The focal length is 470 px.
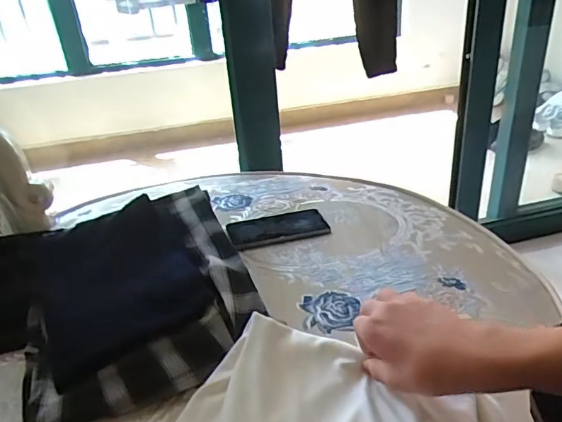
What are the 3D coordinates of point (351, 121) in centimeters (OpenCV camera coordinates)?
(39.3, -49.9, 263.6)

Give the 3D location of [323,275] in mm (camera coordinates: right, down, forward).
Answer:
(59, 88, 646)

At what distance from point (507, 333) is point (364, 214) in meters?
0.435

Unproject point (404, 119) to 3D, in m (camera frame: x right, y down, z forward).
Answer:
(0.708, -0.525, 2.707)

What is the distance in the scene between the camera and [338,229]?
749 millimetres

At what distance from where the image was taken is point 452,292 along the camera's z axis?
603mm

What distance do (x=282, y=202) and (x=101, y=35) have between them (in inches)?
77.66

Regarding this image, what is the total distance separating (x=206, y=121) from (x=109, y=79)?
1.705ft

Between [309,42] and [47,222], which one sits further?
[309,42]

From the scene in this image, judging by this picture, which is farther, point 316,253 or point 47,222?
point 47,222

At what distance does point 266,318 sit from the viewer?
1.632 ft

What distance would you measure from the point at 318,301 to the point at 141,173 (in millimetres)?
1692

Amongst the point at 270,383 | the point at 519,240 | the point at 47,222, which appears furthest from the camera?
the point at 519,240

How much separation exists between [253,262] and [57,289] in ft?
0.833

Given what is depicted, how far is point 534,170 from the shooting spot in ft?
7.071

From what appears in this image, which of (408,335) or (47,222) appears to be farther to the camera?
(47,222)

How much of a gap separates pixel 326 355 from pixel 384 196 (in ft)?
1.494

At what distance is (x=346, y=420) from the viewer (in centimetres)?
40.8

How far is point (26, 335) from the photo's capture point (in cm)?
55.7

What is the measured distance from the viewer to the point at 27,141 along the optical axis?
7.078 feet

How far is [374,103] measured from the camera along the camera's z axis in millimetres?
2847

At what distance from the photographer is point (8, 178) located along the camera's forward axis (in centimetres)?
85.2

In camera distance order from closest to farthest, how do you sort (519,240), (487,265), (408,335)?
1. (408,335)
2. (487,265)
3. (519,240)
